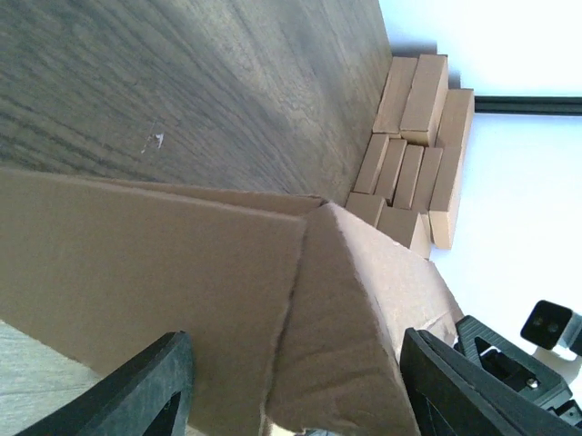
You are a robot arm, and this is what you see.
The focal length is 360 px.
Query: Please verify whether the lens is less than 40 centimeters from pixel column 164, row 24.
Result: Yep.
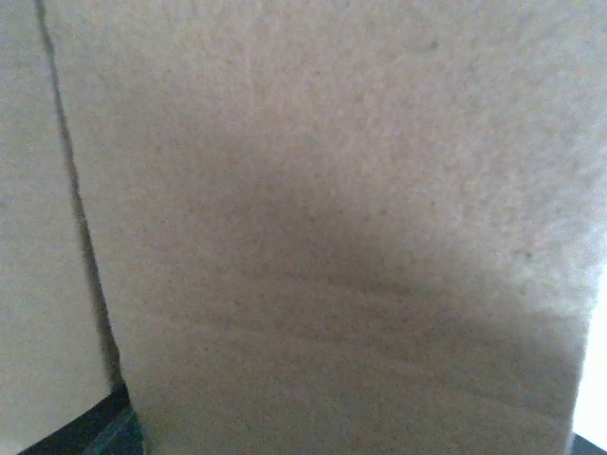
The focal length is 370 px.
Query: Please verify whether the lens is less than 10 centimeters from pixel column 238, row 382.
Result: Yep.
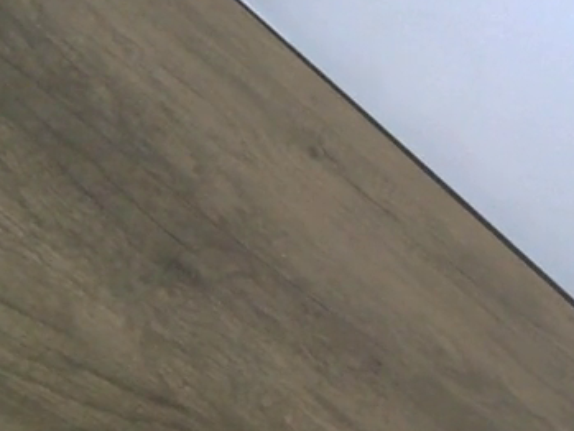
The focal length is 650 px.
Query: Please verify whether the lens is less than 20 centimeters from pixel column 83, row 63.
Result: Nope.
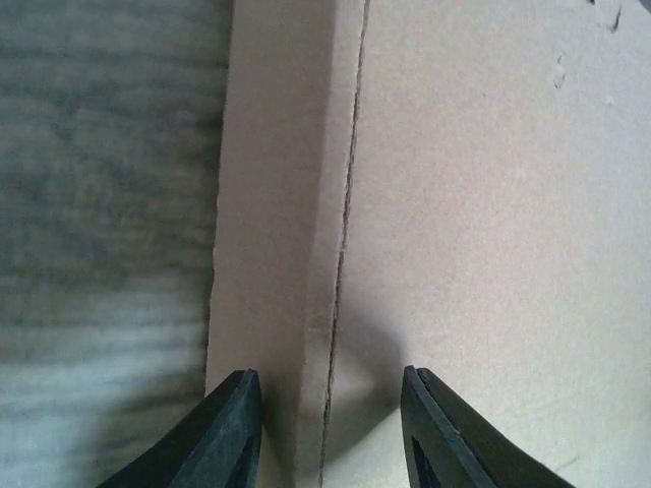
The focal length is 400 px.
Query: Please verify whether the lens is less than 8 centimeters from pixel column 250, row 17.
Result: Nope.
